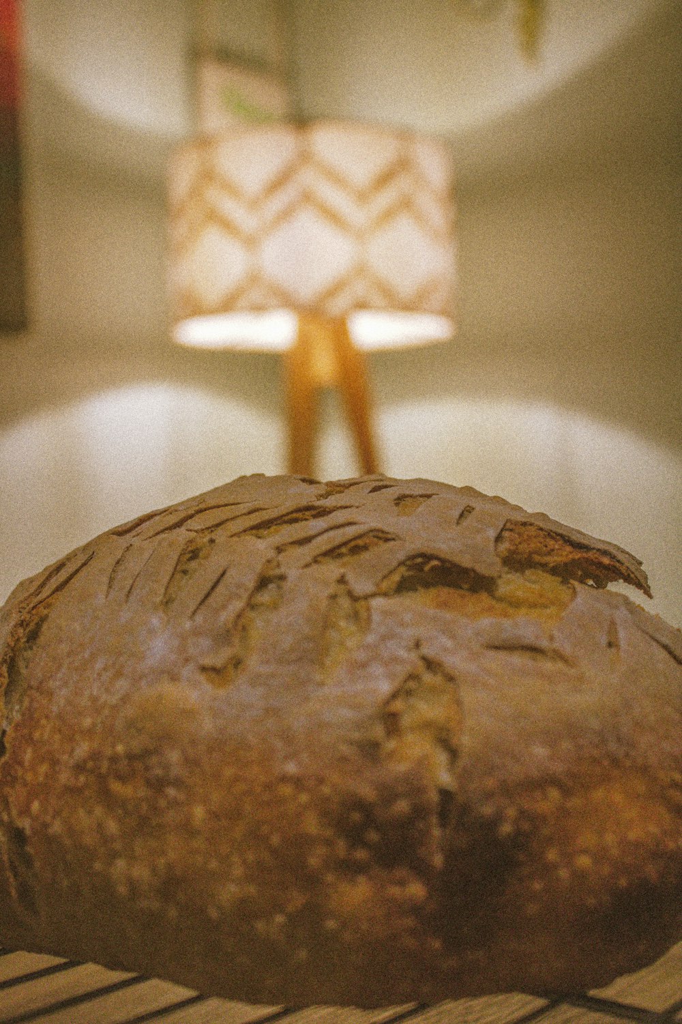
> Confirm or deny: the table lamp is wider than 0.2 m. Answer in JSON.
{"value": true}
> Distance of the table lamp from the lens? In metres, please. Round it. Answer in JSON.
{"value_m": 1.6}
> What is the distance between the camera and the wooden lamp leg located at x=321, y=371? In metres, please. Round it. Answer in JSON.
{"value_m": 1.7}
